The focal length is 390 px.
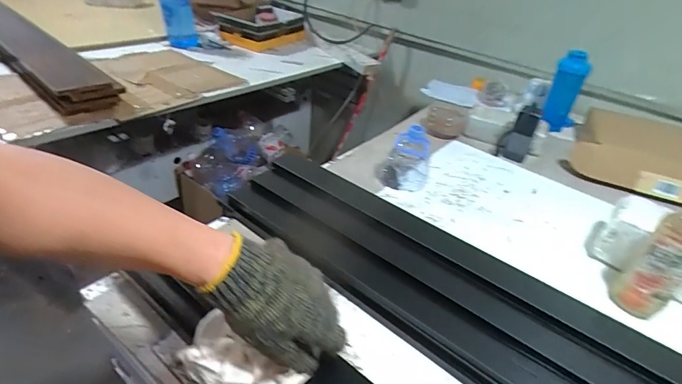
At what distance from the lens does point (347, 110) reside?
1.967m

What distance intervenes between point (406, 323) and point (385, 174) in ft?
1.274

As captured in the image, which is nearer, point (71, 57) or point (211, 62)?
point (71, 57)

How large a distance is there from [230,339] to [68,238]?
0.150m

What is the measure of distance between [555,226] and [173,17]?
66.47 inches

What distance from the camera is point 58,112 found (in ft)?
3.450

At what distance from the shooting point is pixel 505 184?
34.00 inches

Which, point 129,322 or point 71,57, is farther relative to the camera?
point 71,57

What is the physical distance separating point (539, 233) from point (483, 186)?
16.6 cm

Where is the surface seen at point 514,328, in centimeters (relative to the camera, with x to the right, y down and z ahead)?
(23.9, 18.7, 52.4)

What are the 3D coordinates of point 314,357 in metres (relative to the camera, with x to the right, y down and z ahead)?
(-0.024, 0.152, 0.362)

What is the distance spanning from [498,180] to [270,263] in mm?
684

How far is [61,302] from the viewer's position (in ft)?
5.101

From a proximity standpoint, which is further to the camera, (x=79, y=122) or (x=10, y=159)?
(x=79, y=122)

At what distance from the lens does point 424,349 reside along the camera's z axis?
503 millimetres

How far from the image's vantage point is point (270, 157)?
5.620 feet

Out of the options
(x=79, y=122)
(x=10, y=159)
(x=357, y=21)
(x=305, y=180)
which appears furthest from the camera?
(x=357, y=21)

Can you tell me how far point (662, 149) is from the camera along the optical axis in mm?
999

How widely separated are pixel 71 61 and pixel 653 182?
158.5 centimetres

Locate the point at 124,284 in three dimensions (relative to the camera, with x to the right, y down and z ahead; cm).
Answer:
(-30.6, 13.2, 57.6)

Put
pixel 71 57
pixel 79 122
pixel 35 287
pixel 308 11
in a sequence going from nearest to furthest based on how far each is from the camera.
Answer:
pixel 79 122 < pixel 71 57 < pixel 35 287 < pixel 308 11

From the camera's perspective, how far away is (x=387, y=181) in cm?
84.6

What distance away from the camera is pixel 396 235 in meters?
0.621
